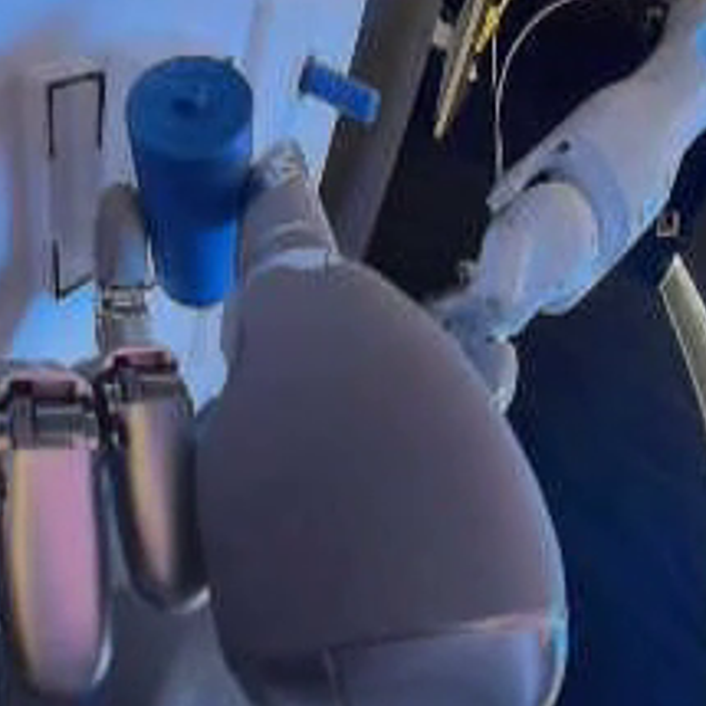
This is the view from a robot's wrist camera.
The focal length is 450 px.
the surface at column 500, row 313 vs the surface at column 356, row 34, which is further away
Use a full sentence.

Of the surface at column 500, row 313 and the surface at column 356, row 34, the camera is farther from the surface at column 500, row 313.

Say the depth of the surface at column 599, row 224. Use a full sentence.

From the look of it, the surface at column 599, row 224 is 37.0 centimetres from the camera.

How far from the surface at column 599, row 224 is the surface at column 21, row 119? Use a full sentence.

The Euclidean distance from the surface at column 21, row 119 to the surface at column 599, row 224 measures 41.9 centimetres.

